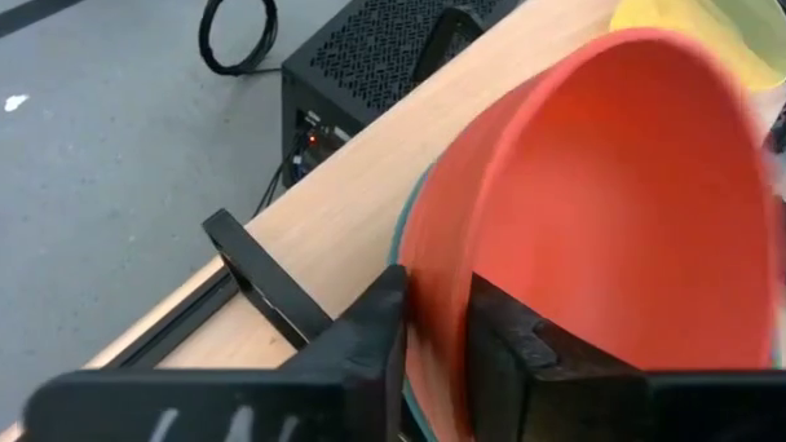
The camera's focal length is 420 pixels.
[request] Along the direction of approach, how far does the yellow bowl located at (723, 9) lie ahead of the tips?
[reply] The fingertips would draw even with the yellow bowl located at (723, 9) after a forward move of 22.7 centimetres.
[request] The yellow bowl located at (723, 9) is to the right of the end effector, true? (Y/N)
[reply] Y
